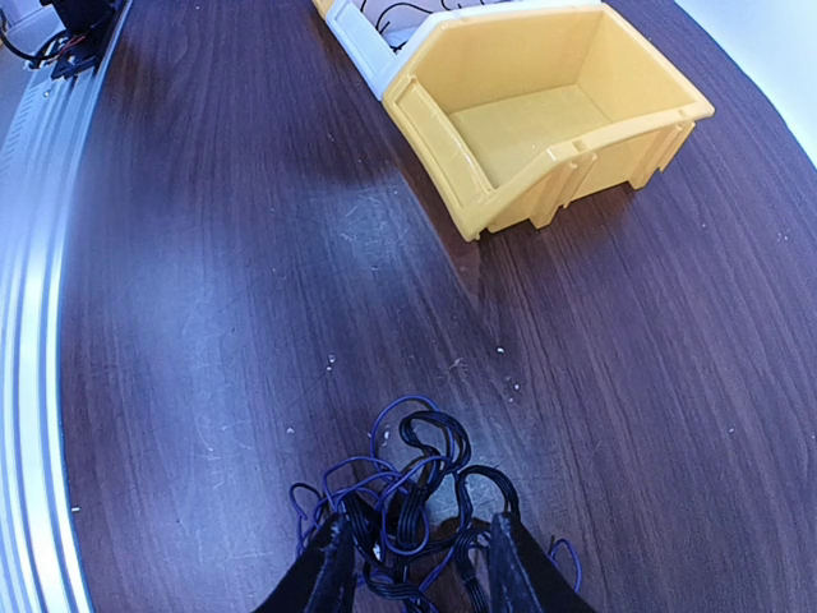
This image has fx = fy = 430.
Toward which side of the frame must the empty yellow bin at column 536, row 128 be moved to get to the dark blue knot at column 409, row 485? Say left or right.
left
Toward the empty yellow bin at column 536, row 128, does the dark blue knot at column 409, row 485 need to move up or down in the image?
up
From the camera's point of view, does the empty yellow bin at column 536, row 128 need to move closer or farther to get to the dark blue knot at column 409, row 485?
closer
